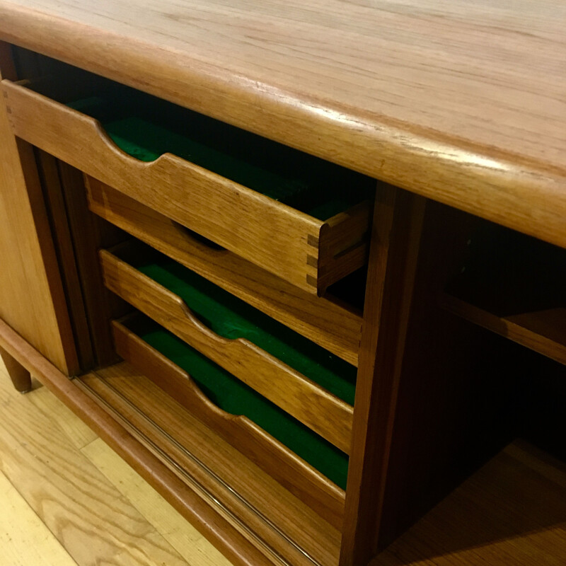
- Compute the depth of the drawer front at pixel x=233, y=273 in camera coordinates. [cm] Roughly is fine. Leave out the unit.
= 112
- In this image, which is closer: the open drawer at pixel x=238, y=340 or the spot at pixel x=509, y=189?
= spot at pixel x=509, y=189
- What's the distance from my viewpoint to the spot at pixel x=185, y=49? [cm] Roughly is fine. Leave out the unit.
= 94
